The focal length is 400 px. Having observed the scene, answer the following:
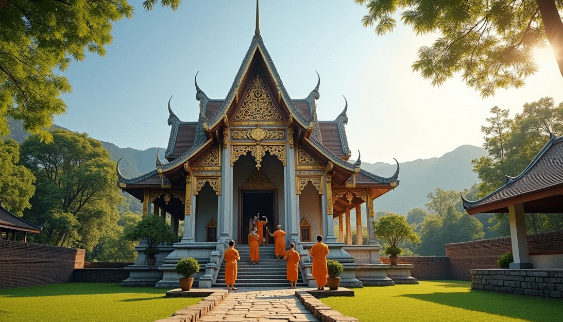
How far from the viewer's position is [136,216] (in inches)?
1892

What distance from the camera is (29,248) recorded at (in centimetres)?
1494

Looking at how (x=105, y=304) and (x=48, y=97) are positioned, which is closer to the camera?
(x=105, y=304)

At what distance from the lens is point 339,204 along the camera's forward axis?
2027cm

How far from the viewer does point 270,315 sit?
5.99m

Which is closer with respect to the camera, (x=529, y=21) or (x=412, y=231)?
(x=529, y=21)

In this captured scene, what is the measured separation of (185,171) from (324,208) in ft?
16.9

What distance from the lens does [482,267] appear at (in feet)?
59.8

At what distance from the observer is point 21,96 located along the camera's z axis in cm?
891

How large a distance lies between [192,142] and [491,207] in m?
12.7

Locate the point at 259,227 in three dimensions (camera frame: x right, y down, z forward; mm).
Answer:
(-799, 2437, 14559)

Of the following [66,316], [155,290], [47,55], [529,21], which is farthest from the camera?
[155,290]

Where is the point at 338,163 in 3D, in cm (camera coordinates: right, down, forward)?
(198, 9, 1445)

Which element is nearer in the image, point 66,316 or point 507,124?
point 66,316

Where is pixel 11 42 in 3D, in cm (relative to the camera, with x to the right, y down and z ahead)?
(-585, -256, 849)

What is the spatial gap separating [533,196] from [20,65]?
40.2ft

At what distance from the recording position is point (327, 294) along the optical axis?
888 cm

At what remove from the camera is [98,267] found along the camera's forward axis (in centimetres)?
2135

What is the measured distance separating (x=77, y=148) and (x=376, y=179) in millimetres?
26116

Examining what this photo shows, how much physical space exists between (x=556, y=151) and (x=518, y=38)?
600 centimetres

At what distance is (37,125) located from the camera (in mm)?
9024

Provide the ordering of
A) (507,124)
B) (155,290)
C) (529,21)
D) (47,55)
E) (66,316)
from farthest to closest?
(507,124), (155,290), (47,55), (529,21), (66,316)

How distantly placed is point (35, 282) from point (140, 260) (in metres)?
4.35
